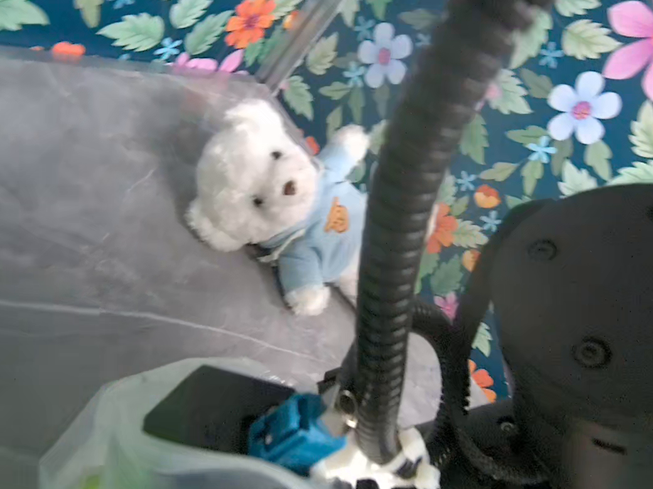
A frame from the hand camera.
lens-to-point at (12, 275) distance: 30.4 cm
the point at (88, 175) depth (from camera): 38.9 cm
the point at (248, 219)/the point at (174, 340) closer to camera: The point at (174, 340)
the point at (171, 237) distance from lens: 40.9 cm
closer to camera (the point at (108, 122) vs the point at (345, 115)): The point at (108, 122)
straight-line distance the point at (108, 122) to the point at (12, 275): 18.7 cm
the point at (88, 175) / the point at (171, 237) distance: 8.2 cm
